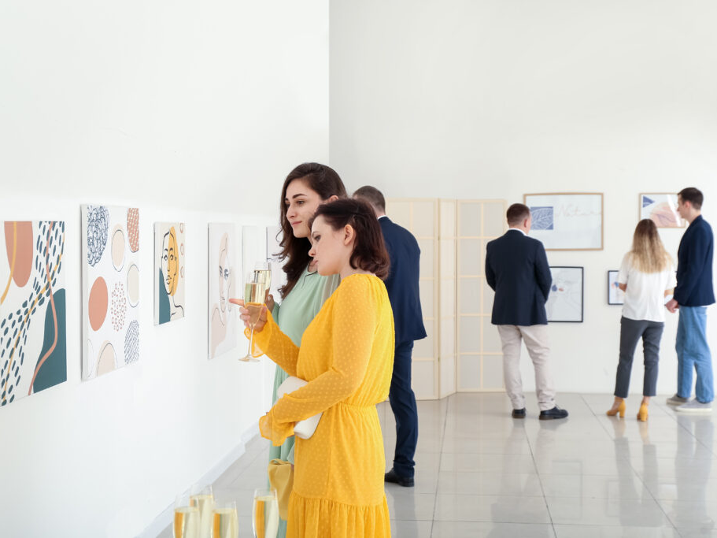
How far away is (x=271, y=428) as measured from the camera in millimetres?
2107

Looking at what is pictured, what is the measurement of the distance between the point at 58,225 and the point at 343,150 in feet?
17.2

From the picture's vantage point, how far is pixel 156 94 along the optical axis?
10.9 ft

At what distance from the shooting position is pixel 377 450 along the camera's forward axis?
2209mm

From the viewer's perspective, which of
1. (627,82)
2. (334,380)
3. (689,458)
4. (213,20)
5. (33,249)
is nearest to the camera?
(334,380)

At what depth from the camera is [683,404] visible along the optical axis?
6.97 meters

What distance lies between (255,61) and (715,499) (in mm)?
3774

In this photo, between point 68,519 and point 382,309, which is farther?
point 68,519

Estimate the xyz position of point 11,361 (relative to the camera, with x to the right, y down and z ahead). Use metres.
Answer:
(-1.09, 0.29, 2.42)

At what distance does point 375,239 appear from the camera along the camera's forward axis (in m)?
2.15

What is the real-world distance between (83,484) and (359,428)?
4.61 ft

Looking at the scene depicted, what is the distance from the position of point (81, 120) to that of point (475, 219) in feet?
17.6

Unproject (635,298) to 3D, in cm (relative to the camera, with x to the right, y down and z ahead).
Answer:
(227, 24, 632)

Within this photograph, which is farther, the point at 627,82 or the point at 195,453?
the point at 627,82

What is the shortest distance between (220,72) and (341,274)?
237 centimetres

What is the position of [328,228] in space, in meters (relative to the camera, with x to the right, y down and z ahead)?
(-0.08, -0.11, 2.14)

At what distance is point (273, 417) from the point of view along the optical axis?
2088 millimetres

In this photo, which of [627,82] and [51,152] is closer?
[51,152]

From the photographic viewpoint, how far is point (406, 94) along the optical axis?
775cm

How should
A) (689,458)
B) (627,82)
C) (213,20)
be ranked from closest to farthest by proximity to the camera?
(213,20) < (689,458) < (627,82)

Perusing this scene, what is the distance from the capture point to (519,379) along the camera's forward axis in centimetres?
668

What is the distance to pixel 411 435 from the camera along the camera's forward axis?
4657 millimetres

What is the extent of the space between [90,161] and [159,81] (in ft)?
2.06
